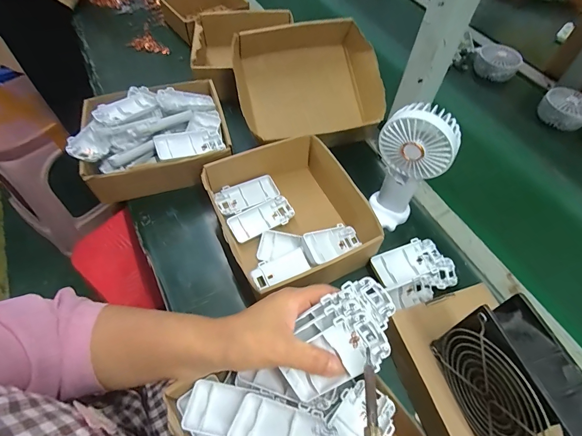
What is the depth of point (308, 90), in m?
0.56
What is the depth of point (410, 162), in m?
0.41
